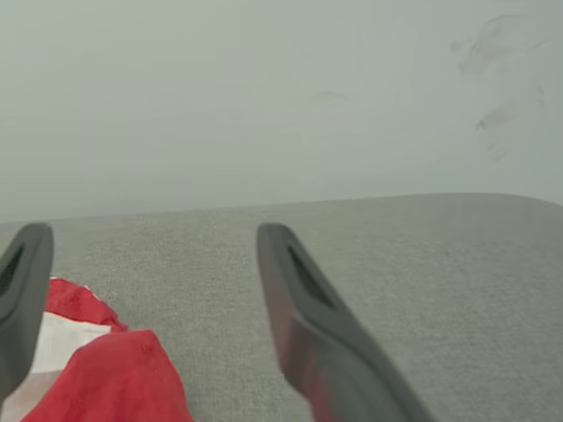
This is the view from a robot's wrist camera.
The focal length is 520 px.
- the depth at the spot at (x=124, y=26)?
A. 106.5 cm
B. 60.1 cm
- B
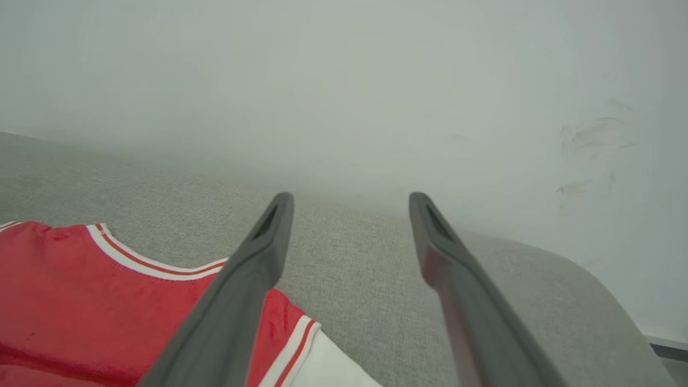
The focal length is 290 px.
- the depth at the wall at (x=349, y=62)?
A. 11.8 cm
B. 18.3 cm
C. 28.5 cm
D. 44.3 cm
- D
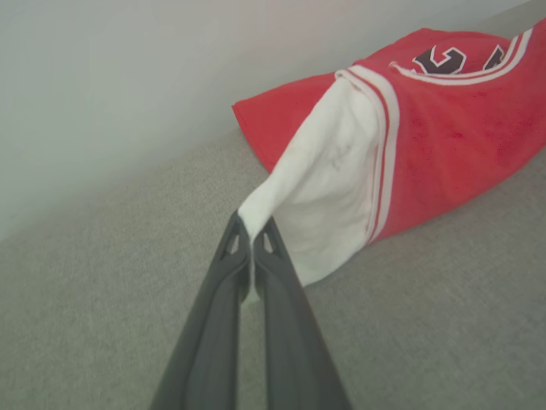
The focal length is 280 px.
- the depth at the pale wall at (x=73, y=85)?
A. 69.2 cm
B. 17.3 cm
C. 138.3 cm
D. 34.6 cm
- D
